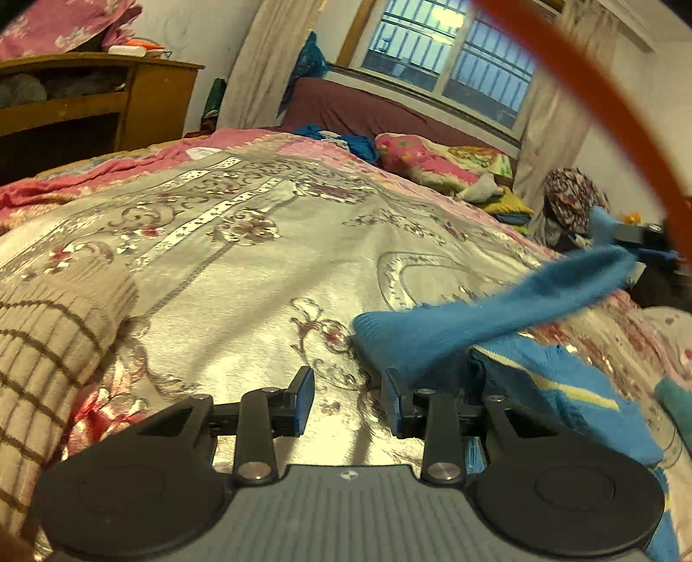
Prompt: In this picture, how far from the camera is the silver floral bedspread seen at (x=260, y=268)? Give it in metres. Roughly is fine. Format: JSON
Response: {"value_m": 0.30}

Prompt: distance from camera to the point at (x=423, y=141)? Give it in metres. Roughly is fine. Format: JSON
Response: {"value_m": 1.64}

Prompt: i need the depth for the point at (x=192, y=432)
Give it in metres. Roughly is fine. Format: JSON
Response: {"value_m": 0.07}

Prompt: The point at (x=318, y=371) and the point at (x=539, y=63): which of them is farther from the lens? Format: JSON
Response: {"value": "point at (x=539, y=63)"}

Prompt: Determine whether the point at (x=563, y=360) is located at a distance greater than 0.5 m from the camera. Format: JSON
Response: {"value": false}

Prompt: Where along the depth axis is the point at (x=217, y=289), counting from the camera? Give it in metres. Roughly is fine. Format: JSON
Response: {"value_m": 0.25}

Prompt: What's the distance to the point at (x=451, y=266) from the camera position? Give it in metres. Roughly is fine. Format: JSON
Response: {"value_m": 0.48}

